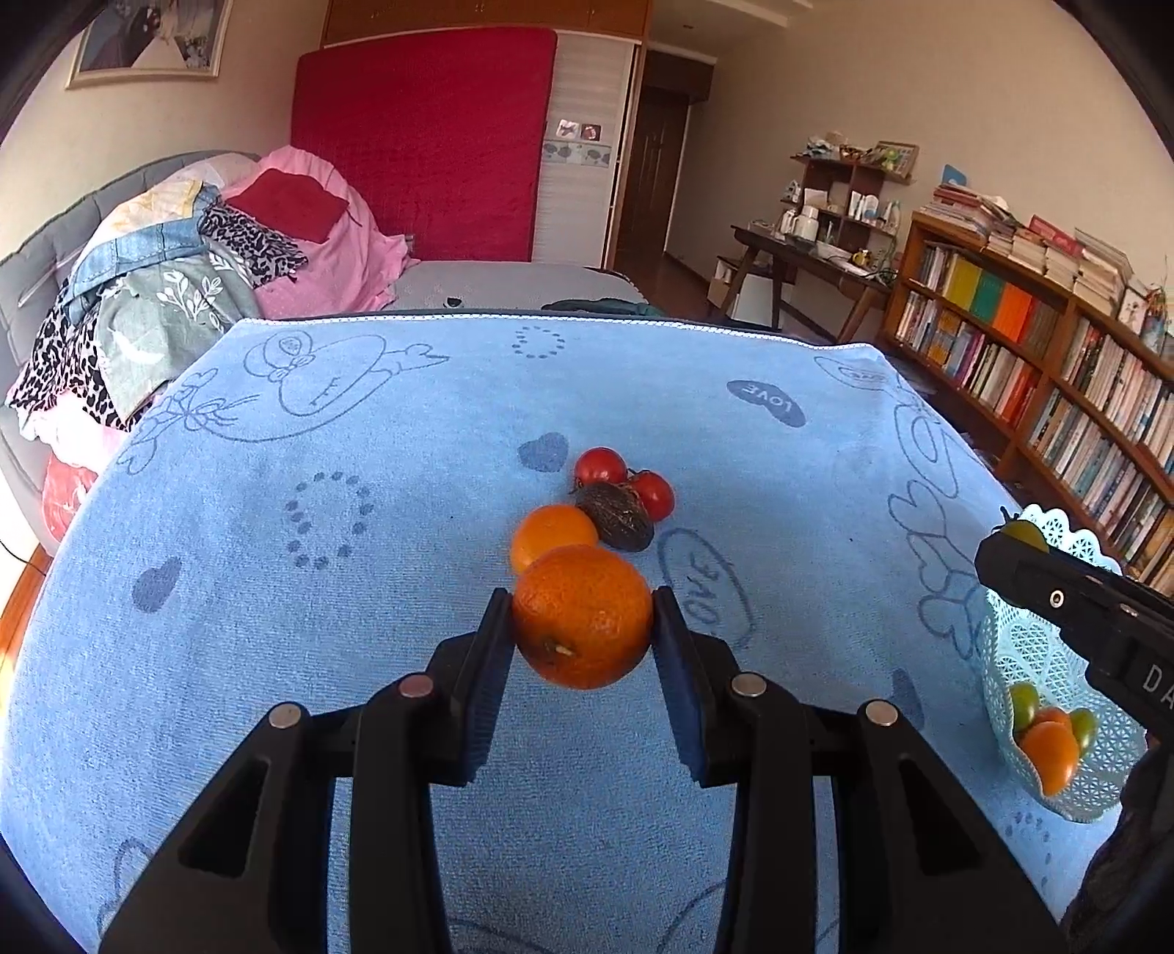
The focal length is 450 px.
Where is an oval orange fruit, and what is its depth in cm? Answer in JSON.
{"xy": [580, 601], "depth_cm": 10.5}
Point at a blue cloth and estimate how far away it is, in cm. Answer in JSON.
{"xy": [320, 501], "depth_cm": 21.0}
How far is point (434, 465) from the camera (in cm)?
24.3
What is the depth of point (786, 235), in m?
1.878
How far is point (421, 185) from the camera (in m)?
2.286
